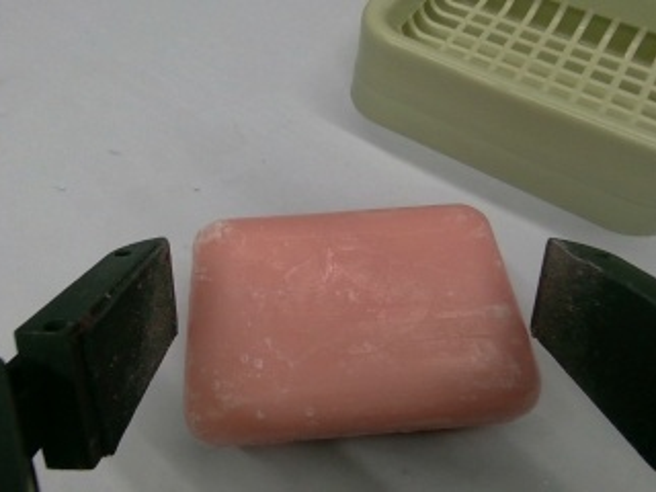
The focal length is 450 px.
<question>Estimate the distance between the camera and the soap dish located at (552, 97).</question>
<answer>That's 13.0 cm.</answer>
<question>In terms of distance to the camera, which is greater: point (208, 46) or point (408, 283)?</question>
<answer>Point (208, 46), I'd say.</answer>
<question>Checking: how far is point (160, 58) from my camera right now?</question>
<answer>Around 18.8 cm.</answer>
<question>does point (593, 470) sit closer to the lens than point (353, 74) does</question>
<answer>yep</answer>
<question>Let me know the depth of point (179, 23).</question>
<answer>20.0 cm.</answer>
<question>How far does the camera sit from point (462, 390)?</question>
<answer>Approximately 9.3 cm.</answer>
